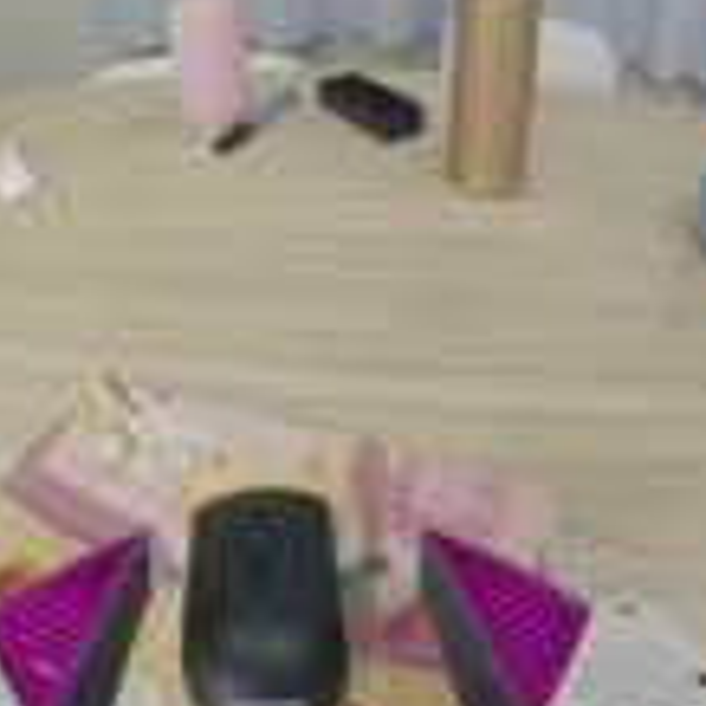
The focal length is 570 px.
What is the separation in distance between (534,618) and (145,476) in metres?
0.197

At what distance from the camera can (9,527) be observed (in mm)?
222

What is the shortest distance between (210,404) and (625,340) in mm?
249

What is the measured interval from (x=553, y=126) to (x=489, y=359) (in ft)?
1.214

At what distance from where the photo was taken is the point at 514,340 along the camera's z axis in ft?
1.062

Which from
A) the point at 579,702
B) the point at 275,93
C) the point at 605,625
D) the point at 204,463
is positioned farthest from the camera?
the point at 275,93

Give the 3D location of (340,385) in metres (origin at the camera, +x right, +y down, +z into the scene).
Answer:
(-0.006, 0.017, 0.298)

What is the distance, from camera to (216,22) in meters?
0.426

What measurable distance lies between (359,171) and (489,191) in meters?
0.110

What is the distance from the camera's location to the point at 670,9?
790 mm

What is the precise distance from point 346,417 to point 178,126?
40.7 cm

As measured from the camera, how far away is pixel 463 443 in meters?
0.273

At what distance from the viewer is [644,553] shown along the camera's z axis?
229 millimetres

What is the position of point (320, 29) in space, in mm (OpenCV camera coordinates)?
(-48, -627, 974)

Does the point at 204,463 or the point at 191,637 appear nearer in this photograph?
the point at 191,637

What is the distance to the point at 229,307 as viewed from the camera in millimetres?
338

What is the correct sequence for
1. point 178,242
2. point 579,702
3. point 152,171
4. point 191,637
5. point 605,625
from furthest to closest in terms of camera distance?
point 152,171 > point 178,242 > point 191,637 > point 605,625 > point 579,702

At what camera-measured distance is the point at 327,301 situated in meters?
0.345

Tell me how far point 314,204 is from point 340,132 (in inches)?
5.35

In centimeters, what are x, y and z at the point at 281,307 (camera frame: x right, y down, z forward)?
(-4.2, -2.7, 33.9)

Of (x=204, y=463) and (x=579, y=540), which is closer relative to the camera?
(x=579, y=540)

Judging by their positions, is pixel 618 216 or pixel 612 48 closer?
pixel 618 216

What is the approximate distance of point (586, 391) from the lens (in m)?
0.297
